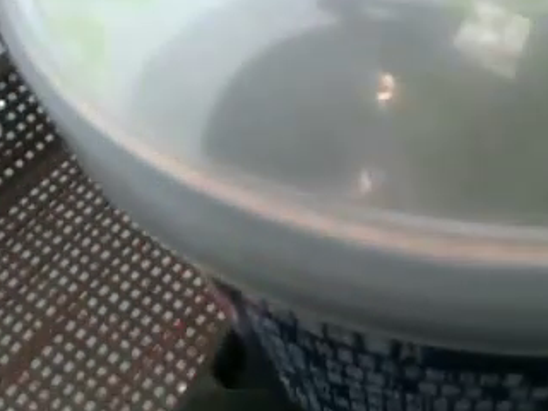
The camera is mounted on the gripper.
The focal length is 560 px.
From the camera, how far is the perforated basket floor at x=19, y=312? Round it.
The camera is 44 cm from the perforated basket floor at x=19, y=312.

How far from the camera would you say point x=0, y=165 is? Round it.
It's roughly 47 cm from the lens.

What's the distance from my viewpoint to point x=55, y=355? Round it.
Close to 42 cm.

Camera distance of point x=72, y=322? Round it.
43 cm or so.

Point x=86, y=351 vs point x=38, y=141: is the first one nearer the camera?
yes

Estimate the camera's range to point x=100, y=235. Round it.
Roughly 46 cm.

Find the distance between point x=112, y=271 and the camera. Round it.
I'd say 44 cm.

